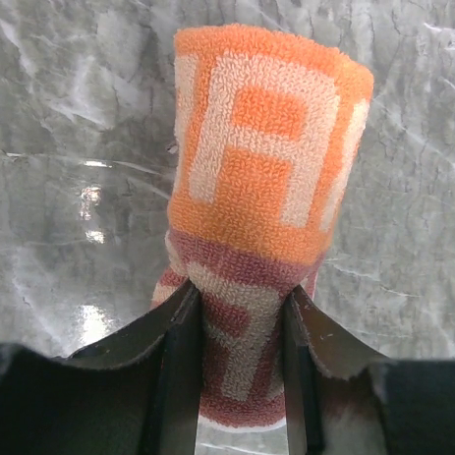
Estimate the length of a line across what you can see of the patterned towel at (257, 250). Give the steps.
Real span ≈ 12.4 cm
Edges: (242, 430), (276, 32)
Span in the image = √((276 − 242)² + (430 − 32)²) = 399 px
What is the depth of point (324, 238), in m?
0.12
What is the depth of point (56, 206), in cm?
14.5
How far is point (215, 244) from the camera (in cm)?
11.3
